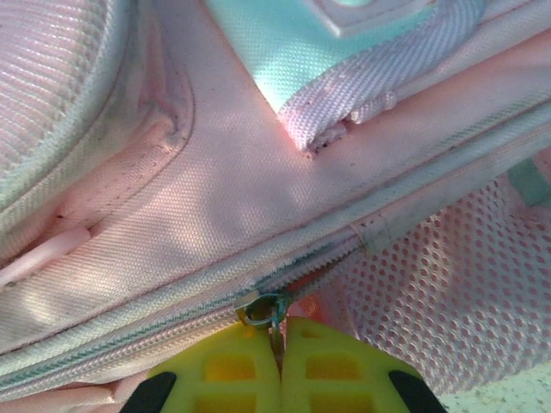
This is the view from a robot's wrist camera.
Of the metal slider at (262,307) and the bag at (172,189), which is nearer to your fingertips?
Answer: metal slider
